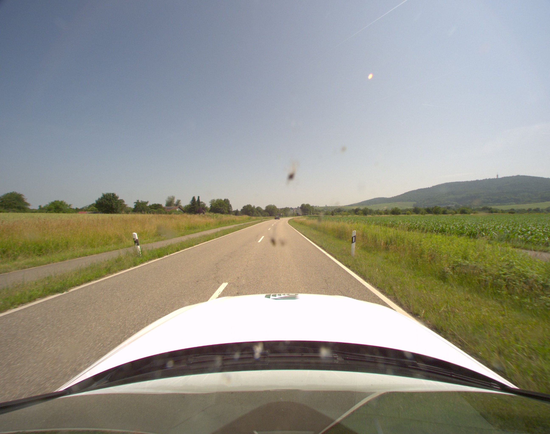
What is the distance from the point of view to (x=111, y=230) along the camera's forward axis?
43.2 feet

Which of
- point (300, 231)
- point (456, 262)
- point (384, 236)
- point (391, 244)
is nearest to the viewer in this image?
point (456, 262)

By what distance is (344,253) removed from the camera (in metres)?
7.83

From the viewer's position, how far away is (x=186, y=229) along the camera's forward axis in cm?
2322

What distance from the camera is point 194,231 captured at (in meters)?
22.5

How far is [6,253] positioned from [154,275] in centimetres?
787

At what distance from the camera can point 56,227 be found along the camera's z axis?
11.1 metres

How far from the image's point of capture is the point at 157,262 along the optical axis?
276 inches

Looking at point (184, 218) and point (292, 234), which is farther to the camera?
point (184, 218)

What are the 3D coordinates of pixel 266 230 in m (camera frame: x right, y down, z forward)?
(-1.40, 1.64, 22.74)

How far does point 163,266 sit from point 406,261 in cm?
772

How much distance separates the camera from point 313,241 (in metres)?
12.6

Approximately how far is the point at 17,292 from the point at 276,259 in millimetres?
6199

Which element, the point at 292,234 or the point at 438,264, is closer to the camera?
the point at 438,264

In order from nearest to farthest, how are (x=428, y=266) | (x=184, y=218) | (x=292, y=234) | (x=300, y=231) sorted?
(x=428, y=266) → (x=292, y=234) → (x=300, y=231) → (x=184, y=218)

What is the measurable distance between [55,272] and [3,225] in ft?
23.9

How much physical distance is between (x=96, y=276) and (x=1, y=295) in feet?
4.72

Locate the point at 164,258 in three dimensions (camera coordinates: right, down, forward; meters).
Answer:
(-4.30, 1.58, 7.73)

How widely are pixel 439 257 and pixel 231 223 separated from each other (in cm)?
3927

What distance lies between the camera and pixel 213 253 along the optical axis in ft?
28.0

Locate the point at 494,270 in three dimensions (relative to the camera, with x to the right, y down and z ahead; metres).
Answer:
(4.56, 1.14, 4.35)

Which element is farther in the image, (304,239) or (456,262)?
(304,239)

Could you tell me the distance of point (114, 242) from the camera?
13.0m
